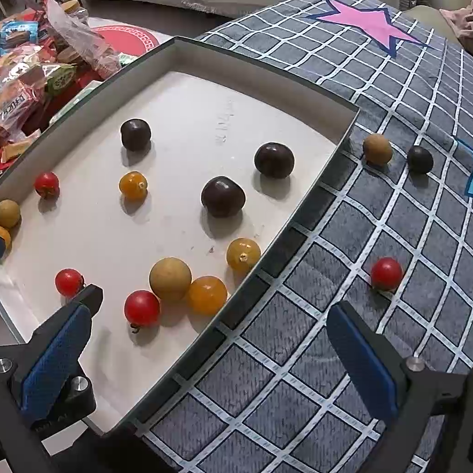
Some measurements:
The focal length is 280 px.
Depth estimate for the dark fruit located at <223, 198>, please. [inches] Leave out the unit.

7.1

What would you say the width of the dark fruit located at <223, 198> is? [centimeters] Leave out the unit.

2.7

